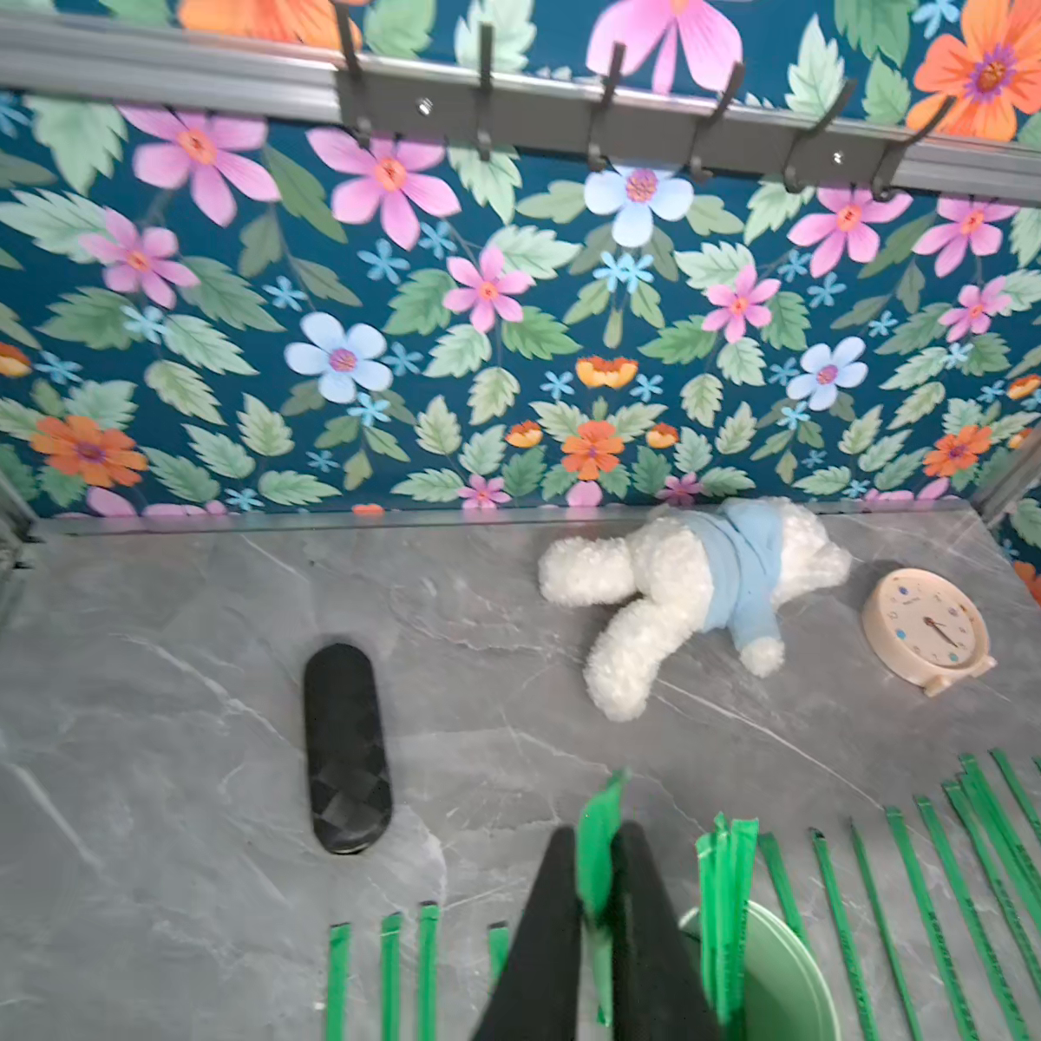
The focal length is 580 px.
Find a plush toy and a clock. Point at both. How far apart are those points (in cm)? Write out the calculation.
Plush toy: pixel (711, 569), depth ≈ 54.9 cm
Clock: pixel (925, 631), depth ≈ 63.6 cm
Gap in the image plane ≈ 25.9 cm
Depth gap = 63.6 − 54.9 = 8.7 cm
Distance = √(gap in the image plane² + depth gap²) = √(25.9² + 8.7²) = 27.3 cm
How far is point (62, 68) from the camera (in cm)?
33.5
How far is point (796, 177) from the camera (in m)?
0.441
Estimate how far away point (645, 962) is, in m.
0.066
